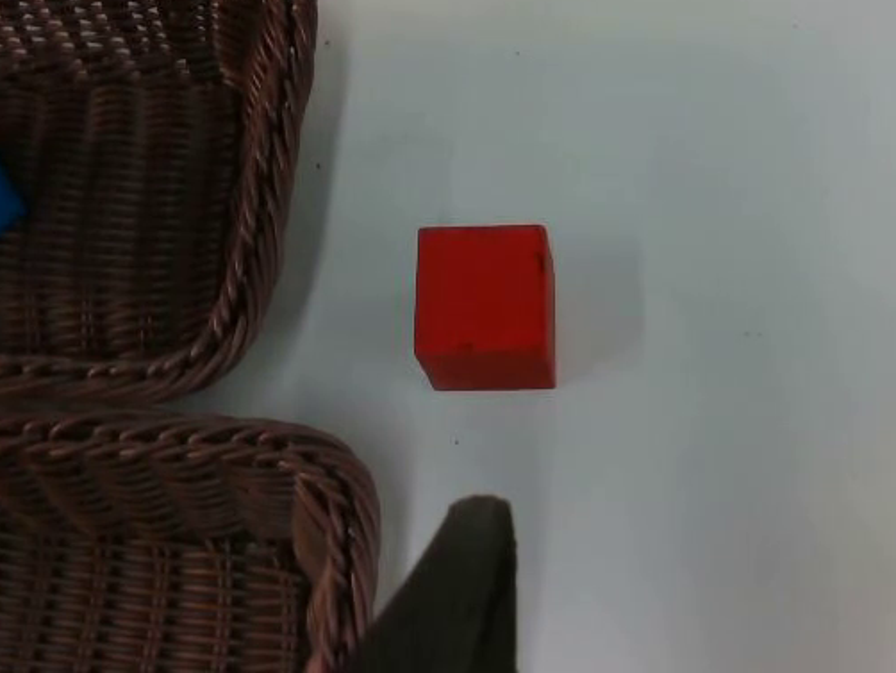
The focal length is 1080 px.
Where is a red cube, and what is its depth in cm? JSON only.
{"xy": [484, 279], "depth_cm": 39.5}
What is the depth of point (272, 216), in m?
0.394
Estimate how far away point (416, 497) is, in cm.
41.4
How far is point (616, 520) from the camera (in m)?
0.406
